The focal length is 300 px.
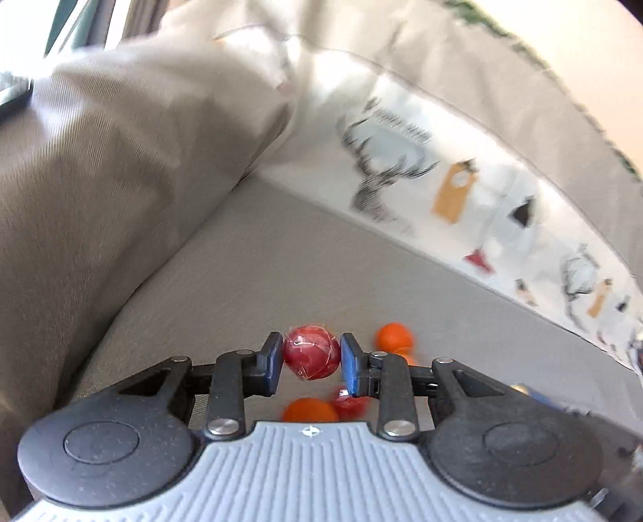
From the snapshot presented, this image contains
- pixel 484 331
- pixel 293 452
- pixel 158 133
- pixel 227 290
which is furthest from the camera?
pixel 484 331

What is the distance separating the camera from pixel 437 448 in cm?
5.3

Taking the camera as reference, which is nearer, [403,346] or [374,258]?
[403,346]

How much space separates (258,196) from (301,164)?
0.481 feet

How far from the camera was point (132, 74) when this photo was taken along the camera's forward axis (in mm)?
144

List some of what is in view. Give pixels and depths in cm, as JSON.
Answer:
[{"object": "sofa seat", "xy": [281, 261], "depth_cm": 31.5}, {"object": "orange fruit", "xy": [309, 410], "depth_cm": 18.2}, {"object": "red fruit", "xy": [311, 357], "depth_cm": 13.3}]

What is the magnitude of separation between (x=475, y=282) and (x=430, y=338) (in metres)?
0.210

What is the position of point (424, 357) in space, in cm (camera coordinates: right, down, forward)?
(12.0, 9.5, 30.1)

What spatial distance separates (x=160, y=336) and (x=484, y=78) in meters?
0.617

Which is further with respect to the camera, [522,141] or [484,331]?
[522,141]

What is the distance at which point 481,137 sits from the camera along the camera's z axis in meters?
0.453

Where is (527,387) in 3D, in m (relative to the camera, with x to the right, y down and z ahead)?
(0.284, 0.158, 0.301)

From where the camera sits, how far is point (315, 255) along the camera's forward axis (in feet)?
1.133

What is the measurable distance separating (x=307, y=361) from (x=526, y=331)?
1.565 ft

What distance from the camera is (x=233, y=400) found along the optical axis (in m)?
0.073

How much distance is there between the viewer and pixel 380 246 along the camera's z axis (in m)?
0.418

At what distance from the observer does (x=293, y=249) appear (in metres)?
0.337

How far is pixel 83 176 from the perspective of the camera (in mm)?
105
